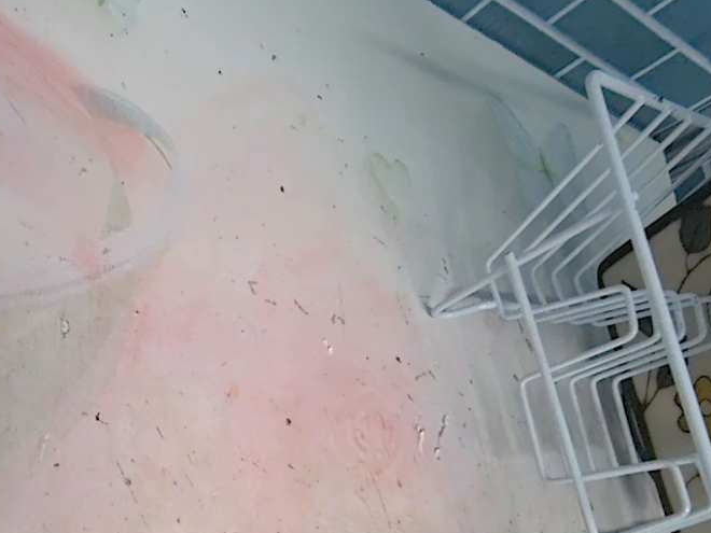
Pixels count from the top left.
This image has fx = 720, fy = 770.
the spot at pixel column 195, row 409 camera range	30.2 centimeters
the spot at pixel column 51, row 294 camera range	27.0 centimeters
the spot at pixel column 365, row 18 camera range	52.5 centimeters
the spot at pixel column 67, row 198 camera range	29.5 centimeters
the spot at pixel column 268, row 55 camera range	43.9 centimeters
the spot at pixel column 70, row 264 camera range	28.3 centimeters
